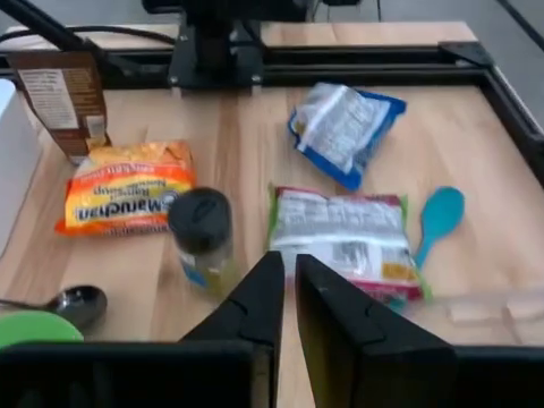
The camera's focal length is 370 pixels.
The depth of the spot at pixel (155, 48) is 54.2 centimeters.
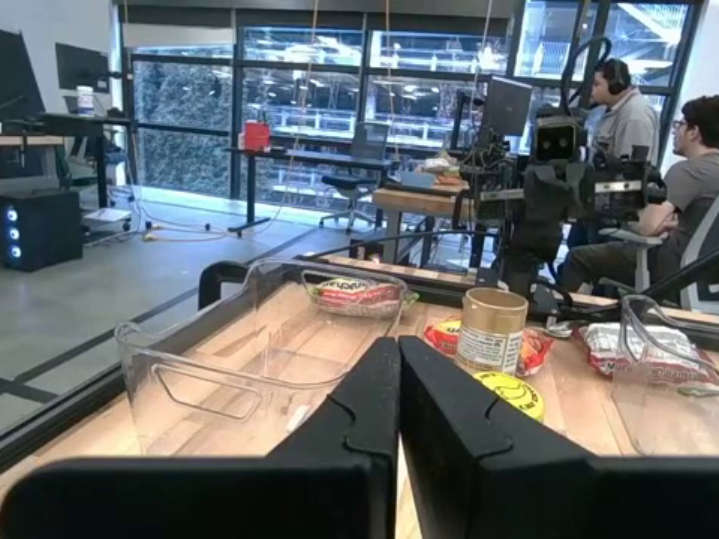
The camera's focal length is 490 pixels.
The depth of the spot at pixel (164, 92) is 506.6 centimeters.
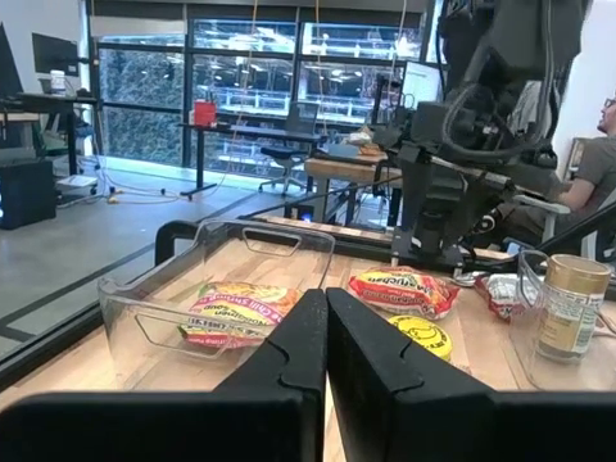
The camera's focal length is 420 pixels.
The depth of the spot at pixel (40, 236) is 308.8 centimeters.
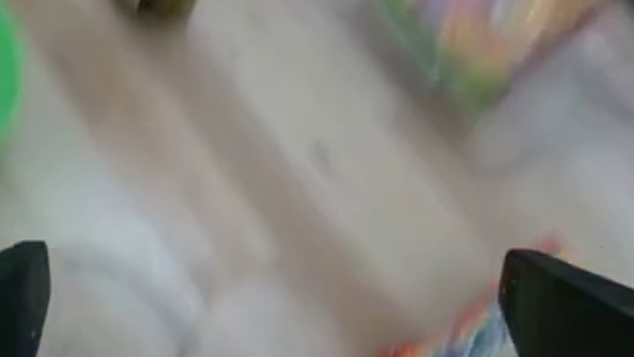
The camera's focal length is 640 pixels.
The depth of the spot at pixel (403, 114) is 39.1 centimeters.
